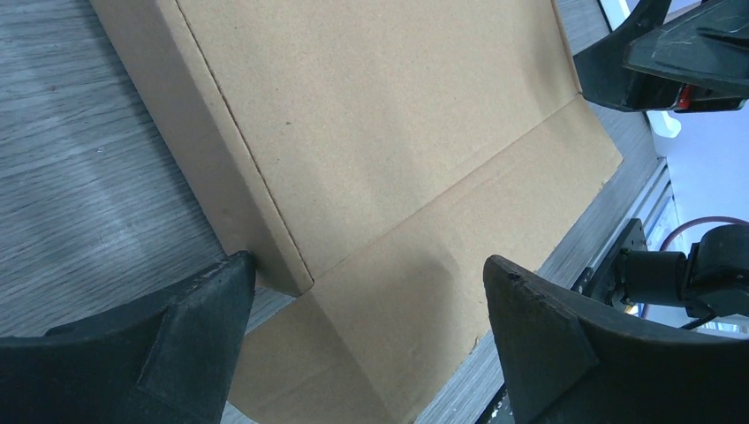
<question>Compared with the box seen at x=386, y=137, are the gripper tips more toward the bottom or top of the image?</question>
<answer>bottom</answer>
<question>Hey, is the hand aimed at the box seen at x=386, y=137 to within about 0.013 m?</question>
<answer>no</answer>
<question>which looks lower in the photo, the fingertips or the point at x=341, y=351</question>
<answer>the point at x=341, y=351</answer>
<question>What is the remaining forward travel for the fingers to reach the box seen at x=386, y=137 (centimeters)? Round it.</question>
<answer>approx. 4 cm</answer>
